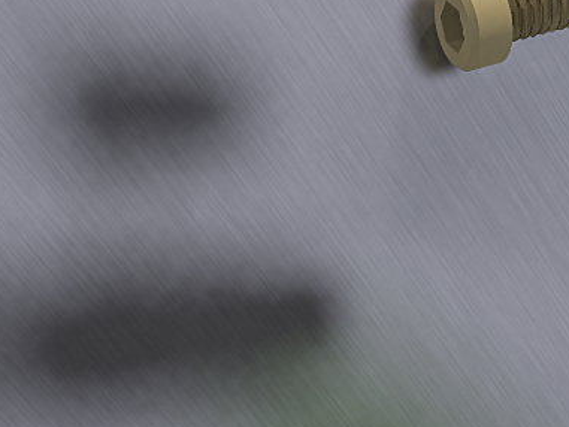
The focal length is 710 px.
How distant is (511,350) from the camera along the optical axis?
0.436ft

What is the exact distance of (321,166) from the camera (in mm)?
122

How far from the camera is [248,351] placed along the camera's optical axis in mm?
124

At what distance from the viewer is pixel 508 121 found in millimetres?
126

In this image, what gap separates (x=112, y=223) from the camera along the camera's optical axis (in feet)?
0.385

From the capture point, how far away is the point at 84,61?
11.3 cm

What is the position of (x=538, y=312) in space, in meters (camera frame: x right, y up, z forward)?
(0.048, -0.019, 0.133)

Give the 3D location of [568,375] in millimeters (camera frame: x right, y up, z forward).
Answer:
(55, -32, 136)

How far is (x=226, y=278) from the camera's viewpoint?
0.399 ft

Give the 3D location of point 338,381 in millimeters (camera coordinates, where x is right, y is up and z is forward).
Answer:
(10, -30, 128)

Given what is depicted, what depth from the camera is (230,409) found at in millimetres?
125

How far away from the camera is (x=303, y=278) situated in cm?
12.4
